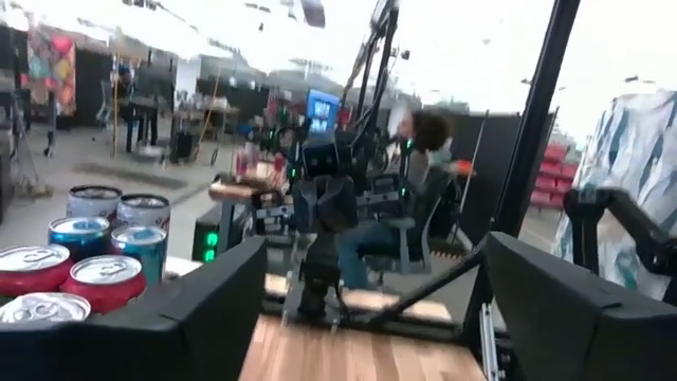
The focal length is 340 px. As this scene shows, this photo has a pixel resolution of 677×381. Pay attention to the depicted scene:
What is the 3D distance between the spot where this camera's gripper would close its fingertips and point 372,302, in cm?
81.2

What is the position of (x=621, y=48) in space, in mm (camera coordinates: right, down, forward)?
(2841, -1470, 3432)

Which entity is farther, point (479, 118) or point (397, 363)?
point (479, 118)

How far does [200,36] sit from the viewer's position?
4836 mm

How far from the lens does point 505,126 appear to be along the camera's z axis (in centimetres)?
398.4

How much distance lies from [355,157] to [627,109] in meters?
2.501

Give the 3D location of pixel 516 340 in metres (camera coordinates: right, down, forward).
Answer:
(0.044, 0.037, 0.086)

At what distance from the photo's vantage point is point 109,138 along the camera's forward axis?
4911 mm

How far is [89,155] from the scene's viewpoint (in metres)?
4.629

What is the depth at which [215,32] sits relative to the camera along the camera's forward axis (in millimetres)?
4847

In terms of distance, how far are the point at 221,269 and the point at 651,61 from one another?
15.159 feet

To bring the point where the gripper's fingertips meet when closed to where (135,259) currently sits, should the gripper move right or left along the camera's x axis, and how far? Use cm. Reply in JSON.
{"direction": "left", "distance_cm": 21.9}

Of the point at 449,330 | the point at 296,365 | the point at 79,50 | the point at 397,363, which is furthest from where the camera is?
the point at 79,50

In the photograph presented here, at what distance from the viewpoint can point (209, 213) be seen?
2287mm

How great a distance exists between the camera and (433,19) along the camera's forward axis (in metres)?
4.548

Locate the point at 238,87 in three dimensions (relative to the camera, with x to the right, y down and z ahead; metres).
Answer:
(-1.498, -1.553, 5.004)

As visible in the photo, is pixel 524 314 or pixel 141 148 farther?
pixel 141 148

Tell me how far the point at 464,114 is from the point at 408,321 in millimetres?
4323

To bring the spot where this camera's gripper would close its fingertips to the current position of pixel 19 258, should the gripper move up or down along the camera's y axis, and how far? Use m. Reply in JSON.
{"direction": "down", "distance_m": 0.038}

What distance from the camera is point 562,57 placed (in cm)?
64.3

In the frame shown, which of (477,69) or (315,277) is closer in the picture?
(315,277)

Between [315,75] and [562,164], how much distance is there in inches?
140.36

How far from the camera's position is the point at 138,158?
4945mm

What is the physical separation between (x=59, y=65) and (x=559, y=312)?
230.01 inches

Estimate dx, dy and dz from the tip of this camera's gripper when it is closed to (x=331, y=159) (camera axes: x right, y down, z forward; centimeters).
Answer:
(-2.2, -6.2, 32.0)

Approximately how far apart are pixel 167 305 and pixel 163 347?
1.1 centimetres

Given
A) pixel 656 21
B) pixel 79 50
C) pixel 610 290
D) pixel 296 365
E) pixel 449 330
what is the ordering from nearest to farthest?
pixel 610 290, pixel 296 365, pixel 449 330, pixel 656 21, pixel 79 50
